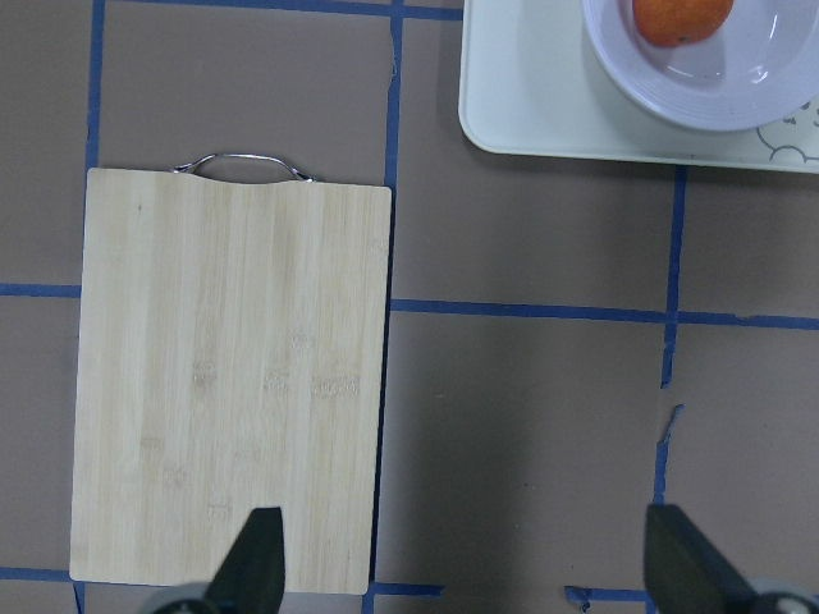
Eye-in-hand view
[request] Are the gripper fingertips closer than 0.9 m to the orange at (667, 22)?
[reply] Yep
[request] Are the gripper fingertips closer than 0.2 m to the tray at (539, 96)?
[reply] Nope
